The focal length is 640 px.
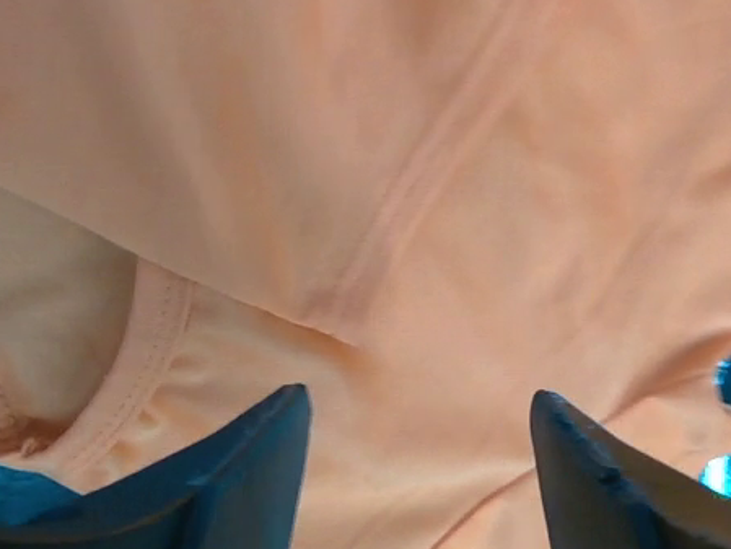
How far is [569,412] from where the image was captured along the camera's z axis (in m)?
0.120

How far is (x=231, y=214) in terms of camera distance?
0.626 ft

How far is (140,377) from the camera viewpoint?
196 mm

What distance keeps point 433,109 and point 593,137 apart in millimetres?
62

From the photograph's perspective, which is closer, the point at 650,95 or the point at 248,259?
the point at 248,259

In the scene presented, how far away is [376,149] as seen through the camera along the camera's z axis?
0.198m

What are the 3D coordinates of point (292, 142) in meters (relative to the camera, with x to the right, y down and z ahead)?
(-0.021, -0.038, 0.190)

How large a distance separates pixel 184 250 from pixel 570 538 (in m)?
0.133

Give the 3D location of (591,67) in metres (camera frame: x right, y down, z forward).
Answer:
(0.076, -0.069, 0.211)

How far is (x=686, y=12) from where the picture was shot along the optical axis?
216 mm

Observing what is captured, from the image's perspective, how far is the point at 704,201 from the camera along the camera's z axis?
0.794ft

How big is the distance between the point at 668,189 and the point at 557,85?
0.065 metres

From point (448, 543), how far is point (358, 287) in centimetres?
12.1

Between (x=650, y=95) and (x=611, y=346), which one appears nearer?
(x=650, y=95)

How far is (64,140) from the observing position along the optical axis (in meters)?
0.173

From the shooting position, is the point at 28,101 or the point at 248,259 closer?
the point at 28,101

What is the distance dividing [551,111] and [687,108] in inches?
2.32

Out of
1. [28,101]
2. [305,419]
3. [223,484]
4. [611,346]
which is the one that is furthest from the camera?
[611,346]

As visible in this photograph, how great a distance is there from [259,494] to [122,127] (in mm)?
113

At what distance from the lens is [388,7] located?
0.613ft

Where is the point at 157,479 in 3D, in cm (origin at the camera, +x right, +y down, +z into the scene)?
(-2.9, 2.9, 8.9)

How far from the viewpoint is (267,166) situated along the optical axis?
7.47 inches

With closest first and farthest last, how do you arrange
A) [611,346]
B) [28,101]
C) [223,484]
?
[223,484]
[28,101]
[611,346]
